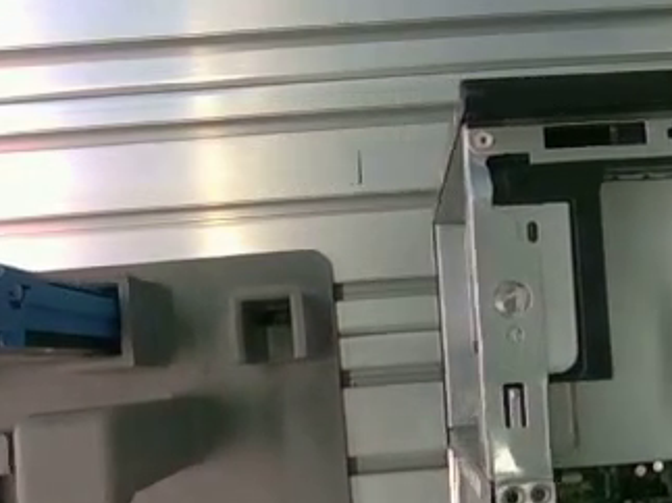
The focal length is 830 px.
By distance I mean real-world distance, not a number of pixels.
how far away is the point at 13,248 from the point at 394,150
0.181 meters
Between the point at 213,254 and the point at 496,102, what's the distance?
0.205 meters
So how far away from us is the point at 502,252 in this picture?
0.206 meters
Need depth of the point at 157,90 from the camera.
0.399 meters
What distance separates the point at 13,248 from the camera?
0.395 meters
Now determine: the point at 496,102 or the point at 425,161, which is farther from the camera?
the point at 425,161
Depth of the point at 394,150 from the viewer?
0.387 meters
how far apart the point at 425,161 and the point at 502,252
0.184 meters
